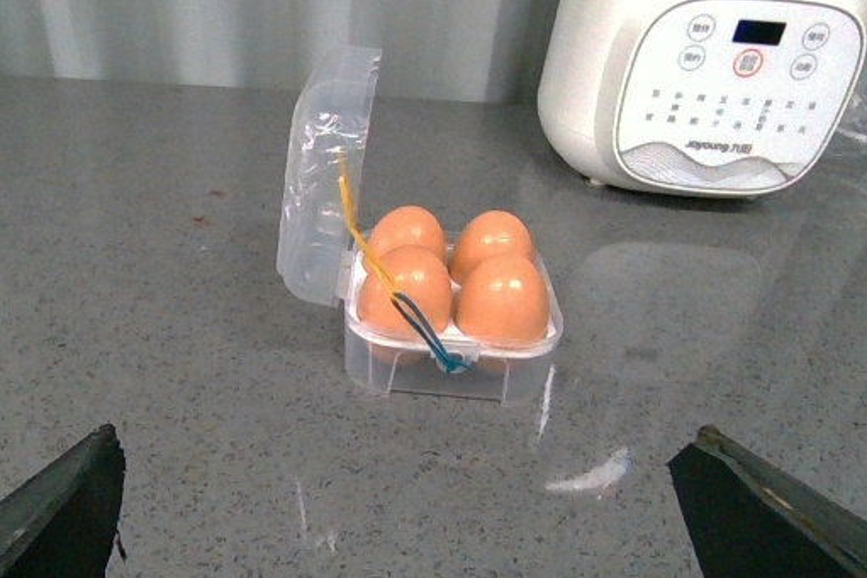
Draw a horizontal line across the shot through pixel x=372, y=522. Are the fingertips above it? Yes
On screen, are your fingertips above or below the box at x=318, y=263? Below
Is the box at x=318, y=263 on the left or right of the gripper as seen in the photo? Left
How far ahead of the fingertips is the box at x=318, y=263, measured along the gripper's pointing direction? 188 mm
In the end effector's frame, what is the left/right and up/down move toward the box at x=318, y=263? Left 17 mm and down 61 mm
